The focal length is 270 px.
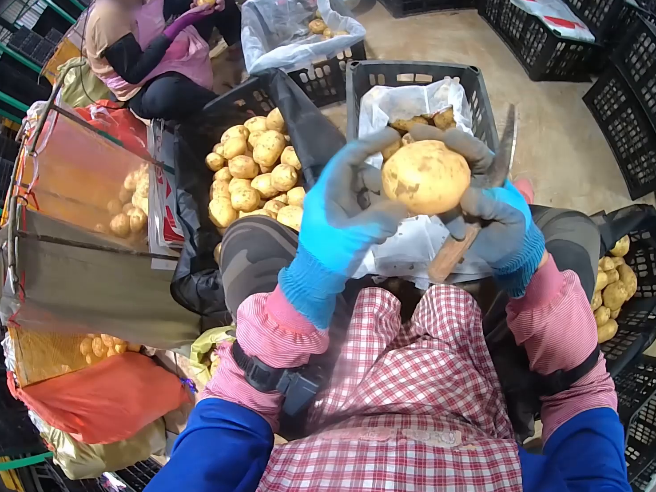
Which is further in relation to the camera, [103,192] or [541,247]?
[103,192]

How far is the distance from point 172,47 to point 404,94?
0.796m

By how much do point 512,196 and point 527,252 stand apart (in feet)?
0.209

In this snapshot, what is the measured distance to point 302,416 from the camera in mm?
338

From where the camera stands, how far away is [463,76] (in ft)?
1.678

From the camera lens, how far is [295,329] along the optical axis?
273 millimetres

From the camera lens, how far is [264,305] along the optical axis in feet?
0.931

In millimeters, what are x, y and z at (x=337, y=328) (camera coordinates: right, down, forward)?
(13, 119, 382)

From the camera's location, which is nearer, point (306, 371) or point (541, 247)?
point (541, 247)

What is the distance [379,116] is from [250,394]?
0.603 meters

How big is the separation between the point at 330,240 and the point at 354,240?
2.3cm

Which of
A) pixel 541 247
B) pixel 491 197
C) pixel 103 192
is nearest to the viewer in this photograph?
pixel 491 197

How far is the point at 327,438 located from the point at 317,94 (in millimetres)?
899

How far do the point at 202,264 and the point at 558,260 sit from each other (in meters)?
0.660

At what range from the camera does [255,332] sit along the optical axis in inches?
11.09

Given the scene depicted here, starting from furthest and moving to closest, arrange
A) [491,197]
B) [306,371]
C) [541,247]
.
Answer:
[306,371]
[541,247]
[491,197]

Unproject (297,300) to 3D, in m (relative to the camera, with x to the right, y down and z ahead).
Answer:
(-0.029, 0.052, 0.253)

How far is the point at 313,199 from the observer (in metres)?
0.238

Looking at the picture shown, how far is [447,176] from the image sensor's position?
18.7 centimetres

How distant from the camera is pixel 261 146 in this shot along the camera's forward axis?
0.641 meters

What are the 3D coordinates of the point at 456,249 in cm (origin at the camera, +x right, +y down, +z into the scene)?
(13.2, 0.4, 26.0)

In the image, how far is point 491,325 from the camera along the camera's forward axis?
0.343m
